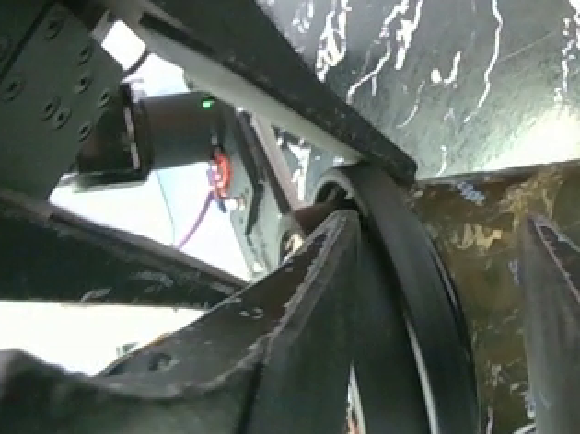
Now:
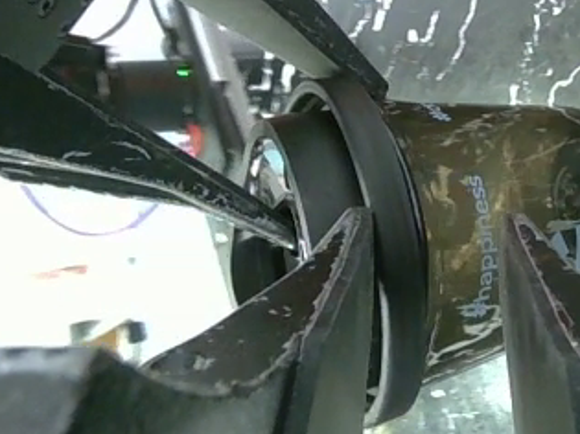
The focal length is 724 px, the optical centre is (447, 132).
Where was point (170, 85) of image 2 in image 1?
[195, 118]
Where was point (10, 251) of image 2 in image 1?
hidden
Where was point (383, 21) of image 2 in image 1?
[405, 59]
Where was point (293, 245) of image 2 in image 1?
hidden
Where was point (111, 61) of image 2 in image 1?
[135, 98]
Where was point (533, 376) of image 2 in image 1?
on the gripper
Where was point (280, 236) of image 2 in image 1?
hidden
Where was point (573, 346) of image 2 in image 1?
on the gripper
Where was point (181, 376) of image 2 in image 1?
on the gripper
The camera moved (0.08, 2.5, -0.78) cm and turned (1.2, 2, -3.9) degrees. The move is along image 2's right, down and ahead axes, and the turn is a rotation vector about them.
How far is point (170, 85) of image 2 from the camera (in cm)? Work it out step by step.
Match in image 1: (195, 118)
Lens distortion: small
With the camera's turn undone = (195, 118) rotated by (-1.2, -2, 3.9) degrees = (167, 115)
Disparity in y = 115 - 85 = 30 px
Pixels from centre = 115 - 132 = -17 px
Depth = (focal length · move down - pixels from centre · move ahead) / disparity = (724 · 2.5 - (-17) · (-0.78)) / 30 = (1810 - 13.26) / 30 = 1796.74 / 30 = 59.9 cm
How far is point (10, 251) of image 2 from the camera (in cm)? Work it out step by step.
Match in image 1: hidden, so can't triangulate
Depth by eye ≈ 92.7 cm
